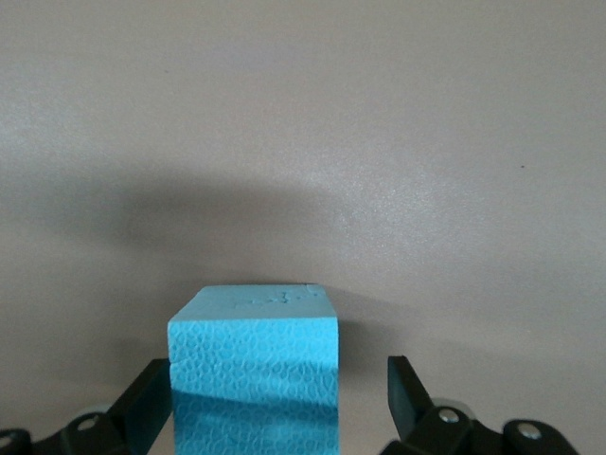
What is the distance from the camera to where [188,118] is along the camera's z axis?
6.96 inches

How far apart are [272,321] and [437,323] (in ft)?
0.343

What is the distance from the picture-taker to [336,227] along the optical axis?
0.184m

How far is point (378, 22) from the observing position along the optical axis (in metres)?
0.178

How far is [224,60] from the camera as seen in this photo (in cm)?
17.6

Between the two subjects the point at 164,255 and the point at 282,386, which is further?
the point at 164,255

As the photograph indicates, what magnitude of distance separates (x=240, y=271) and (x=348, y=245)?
0.056 meters

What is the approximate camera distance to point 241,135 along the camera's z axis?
17.9cm

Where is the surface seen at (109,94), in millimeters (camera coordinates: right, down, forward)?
(-94, -64, 174)

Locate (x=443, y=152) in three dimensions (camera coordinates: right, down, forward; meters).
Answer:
(0.070, -0.039, 0.184)

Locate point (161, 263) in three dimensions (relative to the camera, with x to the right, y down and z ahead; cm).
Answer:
(-7.1, 1.7, 18.0)

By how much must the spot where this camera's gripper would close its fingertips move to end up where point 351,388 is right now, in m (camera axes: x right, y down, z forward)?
(0.035, 0.023, 0.026)

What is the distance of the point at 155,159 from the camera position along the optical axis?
17.7 cm

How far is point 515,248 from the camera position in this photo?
0.190 metres

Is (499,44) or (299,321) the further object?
(499,44)

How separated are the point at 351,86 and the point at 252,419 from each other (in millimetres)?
152

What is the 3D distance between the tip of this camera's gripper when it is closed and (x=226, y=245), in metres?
0.061

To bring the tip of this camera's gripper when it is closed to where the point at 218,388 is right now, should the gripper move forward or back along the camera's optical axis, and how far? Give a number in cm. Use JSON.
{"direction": "back", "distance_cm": 3.9}

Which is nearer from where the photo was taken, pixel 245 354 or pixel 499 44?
pixel 245 354

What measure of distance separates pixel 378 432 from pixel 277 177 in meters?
0.143

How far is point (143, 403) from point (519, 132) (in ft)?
0.676

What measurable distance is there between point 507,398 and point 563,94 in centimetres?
16.2

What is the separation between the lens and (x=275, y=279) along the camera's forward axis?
18.4cm

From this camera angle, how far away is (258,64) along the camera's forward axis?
0.177 metres

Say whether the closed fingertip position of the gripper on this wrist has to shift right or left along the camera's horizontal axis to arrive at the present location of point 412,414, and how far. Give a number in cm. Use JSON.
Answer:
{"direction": "right", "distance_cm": 4.5}
